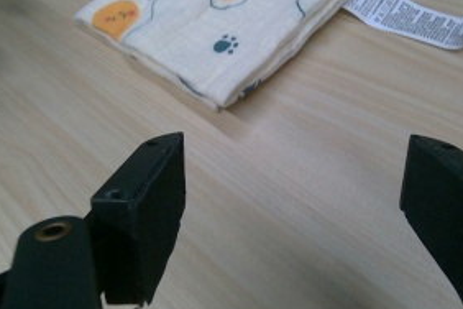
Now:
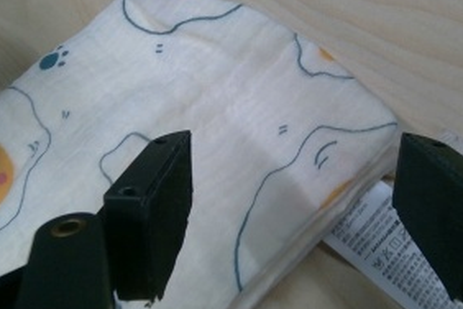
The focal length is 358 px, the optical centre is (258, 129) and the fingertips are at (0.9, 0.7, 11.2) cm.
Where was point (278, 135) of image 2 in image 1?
out of view
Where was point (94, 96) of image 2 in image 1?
out of view
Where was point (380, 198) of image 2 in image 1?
out of view
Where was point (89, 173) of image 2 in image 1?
out of view
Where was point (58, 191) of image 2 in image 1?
[173, 10]
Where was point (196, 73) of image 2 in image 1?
out of view
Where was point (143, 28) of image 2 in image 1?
out of view
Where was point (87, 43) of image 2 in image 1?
out of view
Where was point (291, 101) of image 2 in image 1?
out of view
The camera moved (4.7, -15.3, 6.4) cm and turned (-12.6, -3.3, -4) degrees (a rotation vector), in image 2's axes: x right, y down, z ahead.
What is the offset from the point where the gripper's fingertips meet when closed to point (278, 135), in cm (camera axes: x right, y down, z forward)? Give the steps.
Match in image 1: out of view, so can't triangulate
Estimated depth ≈ 13.4 cm
Right of the camera = (x - centre x) × depth / focal length = (278 - 258) × 13.4 / 358 = 0.7 cm
Down from the camera = (y - centre y) × depth / focal length = (135 - 129) × 13.4 / 358 = 0.2 cm
Offset = (right, down, depth) - fingertips = (0.7, 0.2, 13.4) - (0.9, 0.7, 11.2) = (-0.2, -0.5, 2.2) cm
Between the fingers? no
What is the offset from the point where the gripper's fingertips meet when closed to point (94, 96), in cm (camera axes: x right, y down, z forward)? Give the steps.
Match in image 1: out of view, so can't triangulate
Estimated depth ≈ 15.7 cm
Right of the camera = (x - centre x) × depth / focal length = (94 - 258) × 15.7 / 358 = -7.2 cm
Down from the camera = (y - centre y) × depth / focal length = (96 - 129) × 15.7 / 358 = -1.4 cm
Offset = (right, down, depth) - fingertips = (-7.2, -1.4, 15.7) - (0.9, 0.7, 11.2) = (-8.1, -2.1, 4.5) cm
Between the fingers? no
